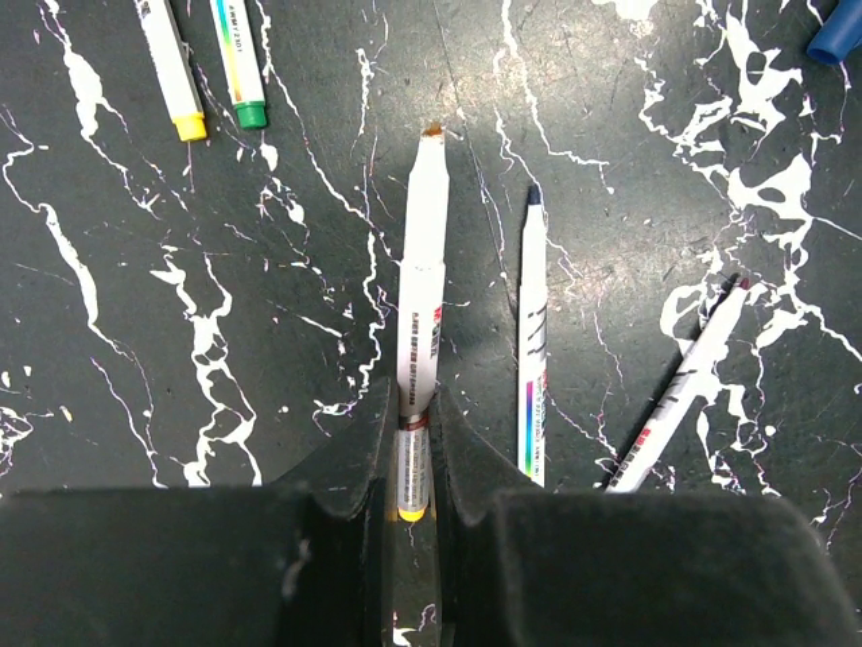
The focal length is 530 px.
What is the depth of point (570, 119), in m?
0.179
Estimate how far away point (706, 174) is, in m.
0.182
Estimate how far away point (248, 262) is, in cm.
20.2
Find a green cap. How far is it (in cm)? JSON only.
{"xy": [252, 115], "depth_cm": 17.7}
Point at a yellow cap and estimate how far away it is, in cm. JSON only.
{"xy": [190, 127], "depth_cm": 17.9}
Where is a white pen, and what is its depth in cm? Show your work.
Location: (423, 270)
Endpoints: (398, 321), (440, 323)
Size in pixels = √((440 - 398)² + (323 - 321)²) = 42 px
True size ≈ 1.0 cm
Depth = focal length × true size / size in pixels = 530 × 1.0 / 42 = 12.6 cm
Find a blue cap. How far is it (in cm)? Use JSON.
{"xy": [839, 34], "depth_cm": 15.9}
